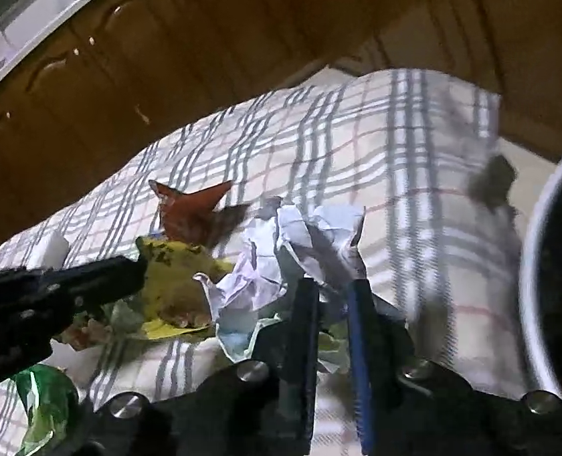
Query: the spot at pixel [407, 253] vs the spot at pixel [125, 45], which is further away
Result: I think the spot at pixel [125, 45].
Query: the bin at [540, 260] vs the spot at pixel [460, 114], which is further away
Result: I think the spot at pixel [460, 114].
Query: the spot at pixel [168, 71] vs the spot at pixel [19, 287], which is further away
Result: I think the spot at pixel [168, 71].
Query: the spot at pixel [399, 444] vs the spot at pixel [298, 187], which is further away
Result: I think the spot at pixel [298, 187].
Query: what's the real distance the bin at [540, 260] to the spot at pixel [407, 253]
Answer in cm.
Result: 7.0 centimetres or so.
Query: Quick check: how far is the spot at pixel [19, 287] from the spot at pixel [298, 187]? Answer in cm.
Result: Just about 19.6 centimetres.
Query: Distance of the spot at pixel [399, 444] relative to the spot at pixel [125, 45]? Answer in cm.
Result: ~149.5 centimetres
